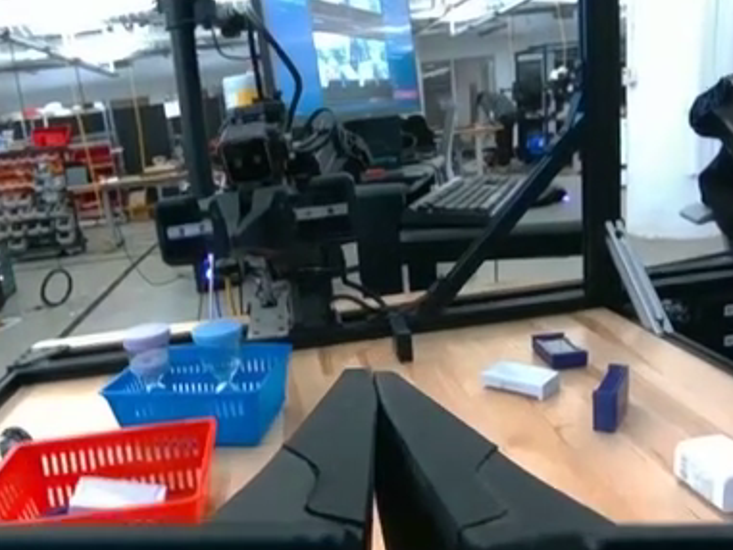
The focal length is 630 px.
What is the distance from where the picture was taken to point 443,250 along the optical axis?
0.942 meters

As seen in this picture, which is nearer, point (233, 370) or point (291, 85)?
point (233, 370)

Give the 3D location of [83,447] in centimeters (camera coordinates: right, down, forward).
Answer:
(-19.8, 12.1, 41.8)

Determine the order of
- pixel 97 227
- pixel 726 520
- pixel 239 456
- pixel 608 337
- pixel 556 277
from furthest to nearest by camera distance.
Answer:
pixel 97 227 > pixel 556 277 > pixel 608 337 > pixel 239 456 > pixel 726 520

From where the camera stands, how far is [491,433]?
1.590 ft

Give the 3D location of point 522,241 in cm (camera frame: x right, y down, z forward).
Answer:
(21.7, -4.7, 90.0)

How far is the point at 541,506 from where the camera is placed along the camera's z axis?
0.062 metres

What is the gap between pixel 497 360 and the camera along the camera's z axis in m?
0.617

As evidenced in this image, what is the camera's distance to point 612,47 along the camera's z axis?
67.3 cm

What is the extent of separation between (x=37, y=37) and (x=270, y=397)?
13.136 feet

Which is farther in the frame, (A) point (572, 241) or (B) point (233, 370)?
(A) point (572, 241)

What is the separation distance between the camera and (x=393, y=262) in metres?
0.976

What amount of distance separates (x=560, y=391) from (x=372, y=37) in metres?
0.859

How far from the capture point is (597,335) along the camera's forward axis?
2.146 ft

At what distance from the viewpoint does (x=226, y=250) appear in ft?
1.791

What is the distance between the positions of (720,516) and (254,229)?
381 millimetres

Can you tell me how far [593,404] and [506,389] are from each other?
0.282ft

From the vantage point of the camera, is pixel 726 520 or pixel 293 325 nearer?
pixel 726 520

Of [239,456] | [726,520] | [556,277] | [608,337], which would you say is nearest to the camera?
[726,520]

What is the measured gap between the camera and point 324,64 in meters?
1.015

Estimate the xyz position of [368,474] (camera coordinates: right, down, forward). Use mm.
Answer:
(0, 22, 68)

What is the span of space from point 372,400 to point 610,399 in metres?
0.428

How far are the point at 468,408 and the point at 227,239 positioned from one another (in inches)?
9.77
